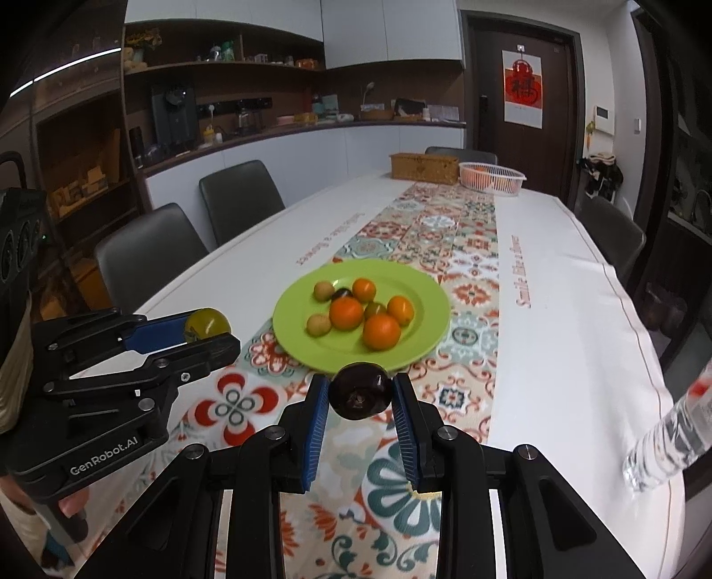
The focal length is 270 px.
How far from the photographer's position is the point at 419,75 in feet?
4.921

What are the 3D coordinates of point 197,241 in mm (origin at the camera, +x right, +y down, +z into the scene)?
(-561, -224, 811)

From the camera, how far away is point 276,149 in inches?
48.57

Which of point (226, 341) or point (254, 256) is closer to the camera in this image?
point (226, 341)

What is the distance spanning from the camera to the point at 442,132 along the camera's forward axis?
5.069 feet

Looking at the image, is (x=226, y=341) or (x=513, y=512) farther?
(x=226, y=341)

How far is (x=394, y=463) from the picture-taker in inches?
7.83

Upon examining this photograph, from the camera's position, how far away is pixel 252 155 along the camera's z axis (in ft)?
3.631

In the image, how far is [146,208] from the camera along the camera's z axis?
76.3 cm

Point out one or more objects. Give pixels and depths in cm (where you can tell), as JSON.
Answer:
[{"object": "green plate", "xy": [425, 285], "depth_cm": 36.4}, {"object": "yellow-green fruit", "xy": [208, 323], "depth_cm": 13.3}, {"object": "patterned table runner", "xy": [463, 250], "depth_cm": 48.1}, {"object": "water bottle", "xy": [668, 428]}, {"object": "dark purple fruit", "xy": [361, 397], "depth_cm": 11.0}]

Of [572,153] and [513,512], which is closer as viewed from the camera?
[513,512]

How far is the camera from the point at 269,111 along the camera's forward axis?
1533 millimetres

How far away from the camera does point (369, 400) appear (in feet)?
0.361

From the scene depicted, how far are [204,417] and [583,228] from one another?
0.944 m

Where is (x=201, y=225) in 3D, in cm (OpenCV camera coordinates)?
(-65.2, -33.4, 95.5)

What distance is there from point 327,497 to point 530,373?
23.9 centimetres

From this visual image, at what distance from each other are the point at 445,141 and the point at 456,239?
1510 millimetres

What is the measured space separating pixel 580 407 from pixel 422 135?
192.2cm
